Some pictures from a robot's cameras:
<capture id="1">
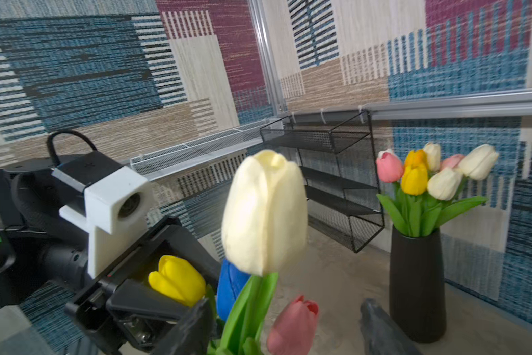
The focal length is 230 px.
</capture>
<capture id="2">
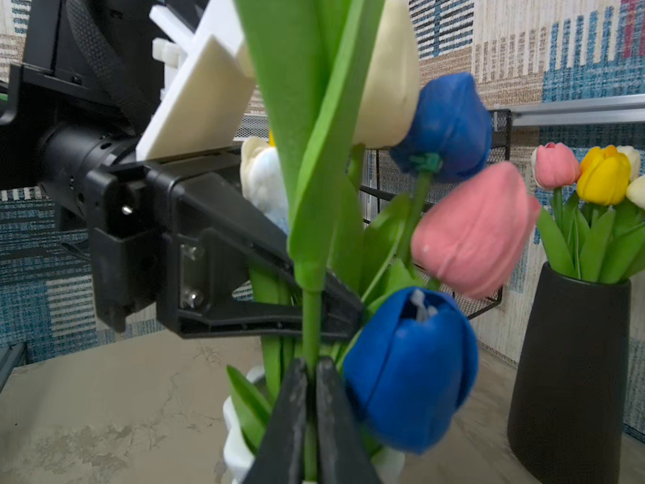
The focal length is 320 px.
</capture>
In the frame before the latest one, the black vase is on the right.
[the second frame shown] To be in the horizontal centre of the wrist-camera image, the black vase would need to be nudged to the left.
